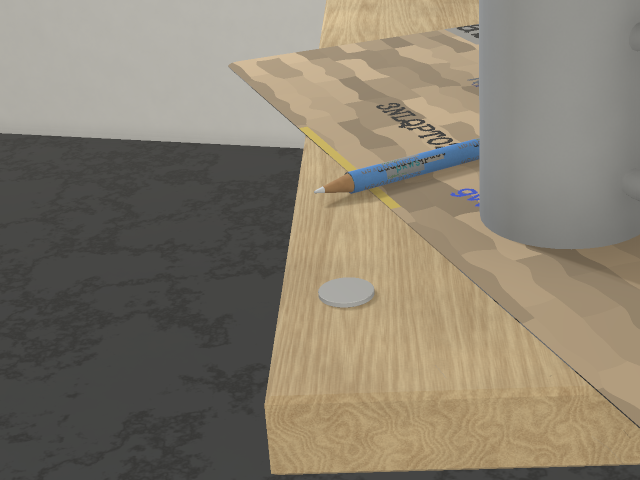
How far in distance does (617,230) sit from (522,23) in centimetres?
8.8

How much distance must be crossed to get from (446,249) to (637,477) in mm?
1487

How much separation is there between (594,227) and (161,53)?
3.013 meters

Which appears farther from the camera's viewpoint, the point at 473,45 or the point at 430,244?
the point at 473,45

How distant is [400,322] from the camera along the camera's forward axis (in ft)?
1.249

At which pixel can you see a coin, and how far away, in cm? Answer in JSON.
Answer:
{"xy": [346, 292], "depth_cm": 39.9}

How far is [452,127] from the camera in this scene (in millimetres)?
559

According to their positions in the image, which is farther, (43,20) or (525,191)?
(43,20)

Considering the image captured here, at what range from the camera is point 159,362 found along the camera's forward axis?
2.221 m

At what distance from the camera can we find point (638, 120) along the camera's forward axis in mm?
409

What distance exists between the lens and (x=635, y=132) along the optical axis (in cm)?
41.0

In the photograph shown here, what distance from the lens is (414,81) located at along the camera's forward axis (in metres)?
0.635

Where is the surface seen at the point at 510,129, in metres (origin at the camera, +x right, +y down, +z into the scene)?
(0.071, -0.041, 0.415)

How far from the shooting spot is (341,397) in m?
0.342

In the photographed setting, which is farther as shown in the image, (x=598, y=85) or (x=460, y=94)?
(x=460, y=94)

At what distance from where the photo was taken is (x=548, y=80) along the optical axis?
1.308 feet

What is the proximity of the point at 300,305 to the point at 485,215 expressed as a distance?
0.093m

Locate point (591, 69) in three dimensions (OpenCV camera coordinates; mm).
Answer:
(95, -60, 394)
